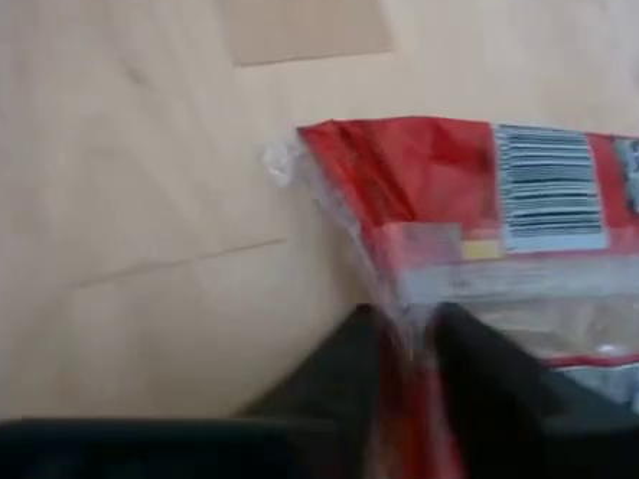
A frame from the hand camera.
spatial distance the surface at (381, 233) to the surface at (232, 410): 1.8 inches.
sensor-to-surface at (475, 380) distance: 3.0 inches.
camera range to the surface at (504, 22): 5.3 inches.
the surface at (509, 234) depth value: 4.0 inches.
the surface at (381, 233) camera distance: 3.8 inches.
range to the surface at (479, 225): 4.0 inches.
